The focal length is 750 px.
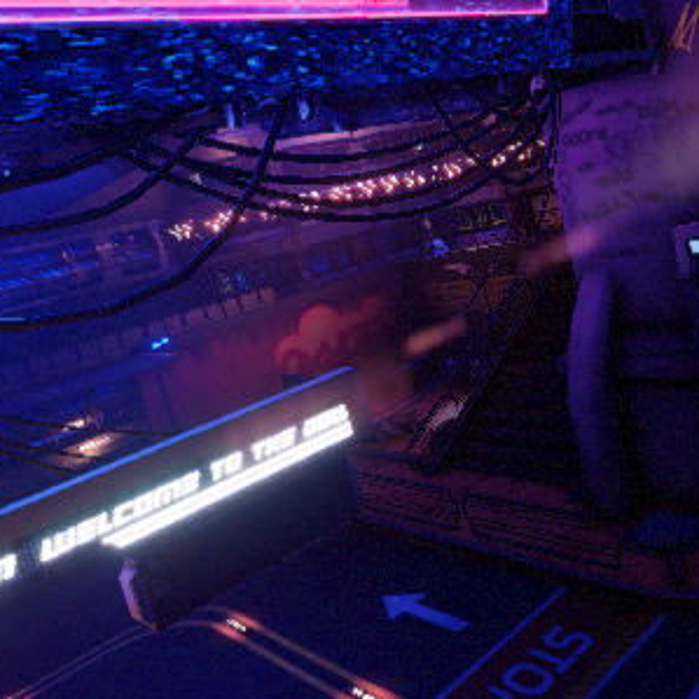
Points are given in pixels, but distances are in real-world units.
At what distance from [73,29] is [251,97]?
6.90ft

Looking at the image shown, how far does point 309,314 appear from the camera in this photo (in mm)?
36172

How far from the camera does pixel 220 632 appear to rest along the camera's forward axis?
20028mm

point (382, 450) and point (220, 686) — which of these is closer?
point (220, 686)

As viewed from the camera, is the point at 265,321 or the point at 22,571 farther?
the point at 265,321

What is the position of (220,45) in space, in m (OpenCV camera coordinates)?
(-1.45, -3.63, 9.08)

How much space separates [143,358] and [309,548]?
10387 millimetres

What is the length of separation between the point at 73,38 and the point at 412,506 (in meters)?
17.8

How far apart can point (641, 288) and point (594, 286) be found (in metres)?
1.25

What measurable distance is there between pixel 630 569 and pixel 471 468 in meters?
8.74

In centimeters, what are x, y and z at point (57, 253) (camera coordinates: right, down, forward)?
(-1043, -370, 3003)

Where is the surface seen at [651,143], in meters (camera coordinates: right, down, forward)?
(6.97, -4.77, 16.02)

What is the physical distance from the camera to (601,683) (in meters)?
13.4

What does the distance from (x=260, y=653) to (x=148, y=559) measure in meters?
11.7

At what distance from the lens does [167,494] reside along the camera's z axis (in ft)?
26.3

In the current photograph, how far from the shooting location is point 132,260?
102 feet

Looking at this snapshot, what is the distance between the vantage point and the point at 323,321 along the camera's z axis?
3658 centimetres

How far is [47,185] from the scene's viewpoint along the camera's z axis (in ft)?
128

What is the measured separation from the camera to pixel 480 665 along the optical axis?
596 inches

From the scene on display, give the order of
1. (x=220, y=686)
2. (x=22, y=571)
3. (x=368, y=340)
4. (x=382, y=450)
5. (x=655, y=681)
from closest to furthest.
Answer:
1. (x=22, y=571)
2. (x=655, y=681)
3. (x=220, y=686)
4. (x=382, y=450)
5. (x=368, y=340)

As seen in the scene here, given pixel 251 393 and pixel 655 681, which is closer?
pixel 655 681

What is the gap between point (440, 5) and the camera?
10.8 metres

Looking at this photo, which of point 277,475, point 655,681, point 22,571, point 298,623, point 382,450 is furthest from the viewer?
point 382,450
